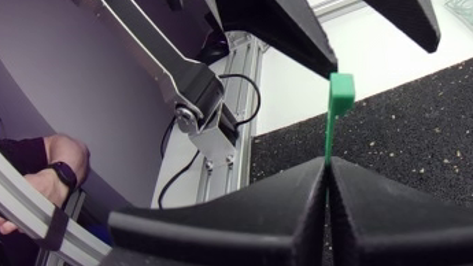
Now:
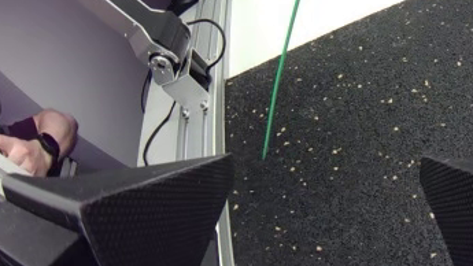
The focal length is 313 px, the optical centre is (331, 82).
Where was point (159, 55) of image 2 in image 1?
[185, 107]
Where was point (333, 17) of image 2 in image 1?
[366, 84]
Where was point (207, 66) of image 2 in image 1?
[237, 122]
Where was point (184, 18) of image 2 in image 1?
[214, 71]
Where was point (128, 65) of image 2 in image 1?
[151, 109]
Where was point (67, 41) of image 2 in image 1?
[89, 72]
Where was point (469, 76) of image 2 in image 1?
out of view
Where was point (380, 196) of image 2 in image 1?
hidden
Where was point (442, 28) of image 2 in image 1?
out of view
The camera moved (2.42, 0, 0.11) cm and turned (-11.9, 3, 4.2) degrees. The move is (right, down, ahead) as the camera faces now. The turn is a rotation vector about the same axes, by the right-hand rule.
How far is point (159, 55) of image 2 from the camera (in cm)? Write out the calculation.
In image 1: (185, 107)
Lens distortion: too large to triangulate
Depth by eye ≈ 39.2 cm
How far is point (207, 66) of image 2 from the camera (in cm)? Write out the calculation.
In image 1: (237, 122)
Lens distortion: too large to triangulate
Depth by eye ≈ 49.2 cm
